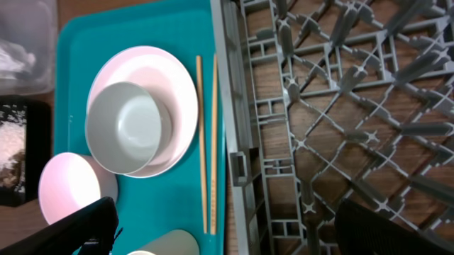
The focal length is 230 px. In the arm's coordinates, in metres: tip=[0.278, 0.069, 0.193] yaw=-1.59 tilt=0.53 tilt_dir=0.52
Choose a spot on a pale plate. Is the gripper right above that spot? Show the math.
Pale plate: pixel (144, 66)
Where the gripper would land: (270, 159)
Error right in the image ≈ -0.181 m
Error up in the image ≈ 0.127 m
Image right, in the arm's axes = (cos(yaw), sin(yaw)) = (cos(-1.59), sin(-1.59)) = (-0.019, -1.000)
Image up, in the arm's axes = (-sin(yaw), cos(yaw)) = (1.000, -0.019)
Move = error right · image right + error up · image up = -0.181 · (-0.019, -1.000) + 0.127 · (1.000, -0.019) = (0.130, 0.179) m
Goal = tip + move = (0.278, 0.069) + (0.130, 0.179) = (0.408, 0.248) m
Distance to move = √(0.130² + 0.179²) = 0.221 m
Lined up (within 0.02 m)? 0.221 ≥ 0.02, so no
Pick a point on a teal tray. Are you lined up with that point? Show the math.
Teal tray: pixel (169, 25)
Where the gripper would land: (270, 159)
Error right in the image ≈ -0.149 m
Error up in the image ≈ 0.188 m
Image right, in the arm's axes = (cos(yaw), sin(yaw)) = (cos(-1.59), sin(-1.59)) = (-0.019, -1.000)
Image up, in the arm's axes = (-sin(yaw), cos(yaw)) = (1.000, -0.019)
Move = error right · image right + error up · image up = -0.149 · (-0.019, -1.000) + 0.188 · (1.000, -0.019) = (0.191, 0.145) m
Goal = tip + move = (0.278, 0.069) + (0.191, 0.145) = (0.469, 0.214) m
Distance to move = √(0.191² + 0.145²) = 0.240 m
Lined up (within 0.02 m)? 0.240 ≥ 0.02, so no
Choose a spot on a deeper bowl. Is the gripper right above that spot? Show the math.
Deeper bowl: pixel (128, 124)
Where the gripper would land: (270, 159)
Error right in the image ≈ -0.210 m
Error up in the image ≈ 0.043 m
Image right, in the arm's axes = (cos(yaw), sin(yaw)) = (cos(-1.59), sin(-1.59)) = (-0.019, -1.000)
Image up, in the arm's axes = (-sin(yaw), cos(yaw)) = (1.000, -0.019)
Move = error right · image right + error up · image up = -0.210 · (-0.019, -1.000) + 0.043 · (1.000, -0.019) = (0.047, 0.209) m
Goal = tip + move = (0.278, 0.069) + (0.047, 0.209) = (0.325, 0.278) m
Distance to move = √(0.047² + 0.209²) = 0.214 m
Lined up (within 0.02 m)? 0.214 ≥ 0.02, so no
